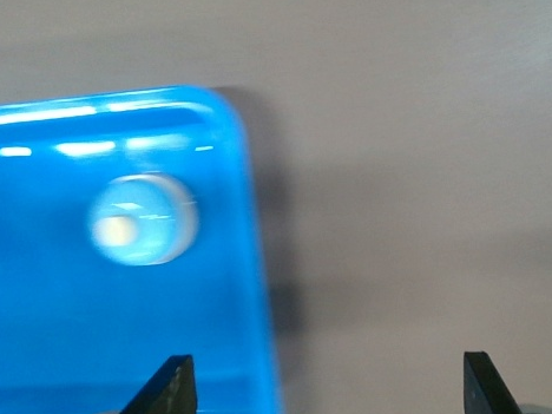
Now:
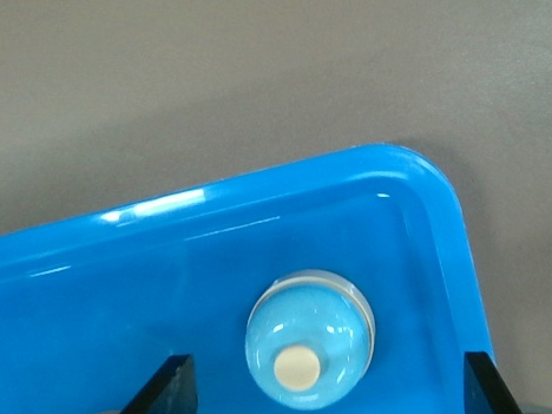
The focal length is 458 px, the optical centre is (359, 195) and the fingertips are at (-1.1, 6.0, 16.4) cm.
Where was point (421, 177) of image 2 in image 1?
[217, 112]
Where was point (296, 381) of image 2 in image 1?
[113, 239]
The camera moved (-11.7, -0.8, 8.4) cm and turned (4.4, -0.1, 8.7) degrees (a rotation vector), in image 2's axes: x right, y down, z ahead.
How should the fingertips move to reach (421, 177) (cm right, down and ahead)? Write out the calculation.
Match in image 1: (217, 112)
Lens distortion: small
With the camera's turn undone = (217, 112) rotated by (-4.4, 0.1, -8.7) degrees = (211, 170)
Disparity in x = 211 − 421 = -210 px
Pixels from centre = 211 − 359 = -148 px
Depth = (focal length × move right − pixels from centre × move ahead) / disparity = (458 × (-11.7) − (-148) × 8.4) / (-210) = (-5358.6 − (-1243.2)) / (-210) = -4115.4 / (-210) = 19.6 cm
Right of the camera = (x − centre x) × depth / focal length = (421 − 359) × 19.6 / 458 = 2.7 cm
Down from the camera = (y − centre y) × depth / focal length = (177 − 195) × 19.6 / 458 = -0.8 cm
Offset = (right, down, depth) − fingertips = (2.7, -0.8, 19.6) − (-1.1, 6.0, 16.4) = (3.8, -6.8, 3.2) cm
Between the fingers? no
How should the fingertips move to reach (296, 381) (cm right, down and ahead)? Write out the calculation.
Match in image 1: (113, 239)
Lens distortion: small
With the camera's turn undone = (113, 239) rotated by (-4.4, 0.1, -8.7) degrees = (123, 312)
Disparity in x = 123 − 296 = -173 px
Pixels from centre = 123 − 359 = -236 px
Depth = (focal length × move right − pixels from centre × move ahead) / disparity = (458 × (-11.7) − (-236) × 8.4) / (-173) = (-5358.6 − (-1982.4)) / (-173) = -3376.2 / (-173) = 19.5 cm
Right of the camera = (x − centre x) × depth / focal length = (296 − 359) × 19.5 / 458 = -2.7 cm
Down from the camera = (y − centre y) × depth / focal length = (381 − 195) × 19.5 / 458 = 7.9 cm
Offset = (right, down, depth) − fingertips = (-2.7, 7.9, 19.5) − (-1.1, 6.0, 16.4) = (-1.6, 1.9, 3.1) cm
Between the fingers? no
